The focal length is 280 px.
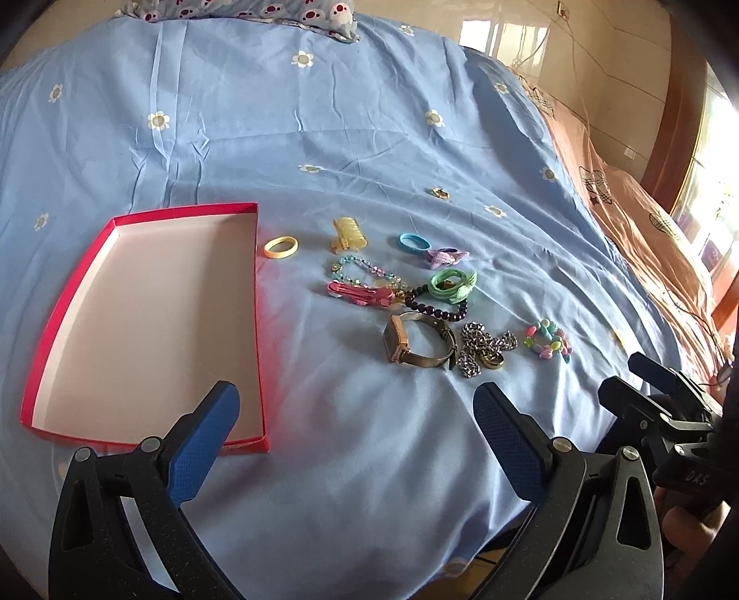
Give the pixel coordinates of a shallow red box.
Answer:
(69,296)

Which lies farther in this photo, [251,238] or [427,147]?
[427,147]

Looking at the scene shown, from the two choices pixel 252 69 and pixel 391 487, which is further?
pixel 252 69

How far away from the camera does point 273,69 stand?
0.422 meters

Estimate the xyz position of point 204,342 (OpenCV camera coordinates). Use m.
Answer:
(-0.121, 0.031, 0.203)

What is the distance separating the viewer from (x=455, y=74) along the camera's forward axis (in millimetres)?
546

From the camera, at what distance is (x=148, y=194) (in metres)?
0.371

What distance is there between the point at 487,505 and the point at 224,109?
26.41 inches

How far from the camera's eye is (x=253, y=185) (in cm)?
38.1

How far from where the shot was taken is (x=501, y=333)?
24.6 cm

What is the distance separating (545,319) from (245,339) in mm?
282

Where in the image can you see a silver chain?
[485,353]

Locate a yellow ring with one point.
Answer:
[281, 247]

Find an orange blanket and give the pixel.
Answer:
(647,222)

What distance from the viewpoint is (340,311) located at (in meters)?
0.246

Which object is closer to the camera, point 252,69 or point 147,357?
point 147,357

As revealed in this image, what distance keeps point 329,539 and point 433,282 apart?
234 mm

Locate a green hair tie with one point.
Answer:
[451, 285]

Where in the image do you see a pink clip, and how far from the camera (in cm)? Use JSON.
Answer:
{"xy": [360, 293], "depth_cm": 25.7}

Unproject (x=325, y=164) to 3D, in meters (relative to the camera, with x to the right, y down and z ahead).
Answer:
(-0.056, -0.252, 0.471)

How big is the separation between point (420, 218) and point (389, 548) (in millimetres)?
352

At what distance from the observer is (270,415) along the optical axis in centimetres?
17.0

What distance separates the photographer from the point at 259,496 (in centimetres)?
12.6
